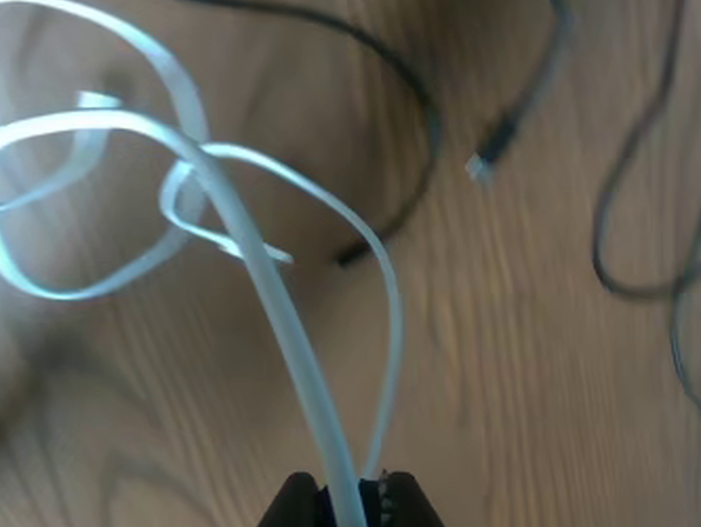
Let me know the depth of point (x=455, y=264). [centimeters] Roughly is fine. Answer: ~46 cm
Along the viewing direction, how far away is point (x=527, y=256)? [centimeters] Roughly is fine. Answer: ~48 cm
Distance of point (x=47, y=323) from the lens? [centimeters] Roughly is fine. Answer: ~38 cm
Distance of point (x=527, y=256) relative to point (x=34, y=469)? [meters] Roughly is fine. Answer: ~0.34 m
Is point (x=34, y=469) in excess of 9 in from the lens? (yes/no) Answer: yes
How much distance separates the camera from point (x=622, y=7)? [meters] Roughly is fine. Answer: ~0.44 m
